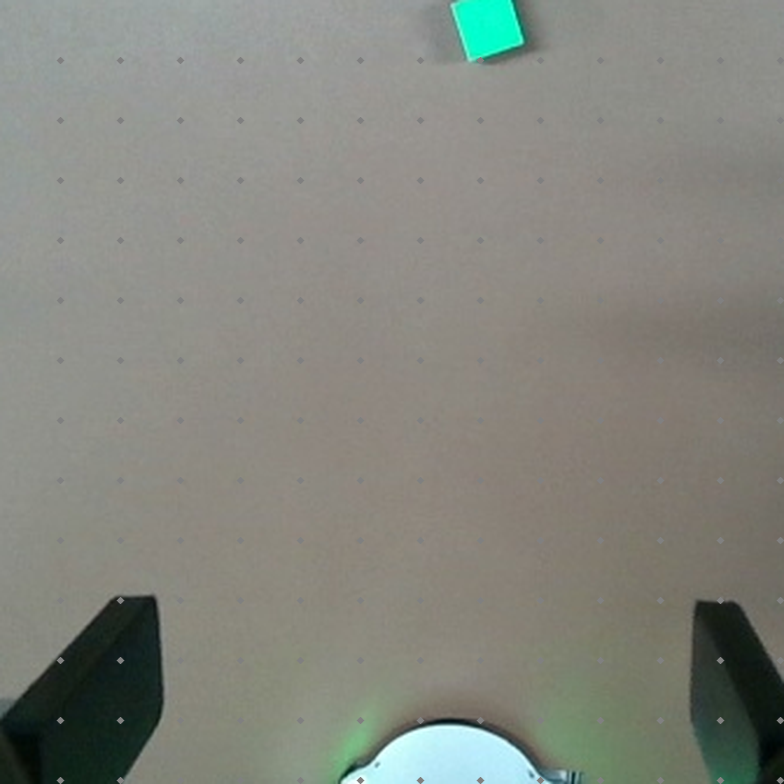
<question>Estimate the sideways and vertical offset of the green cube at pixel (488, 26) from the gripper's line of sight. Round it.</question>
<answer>That's 1 cm right and 20 cm up.</answer>
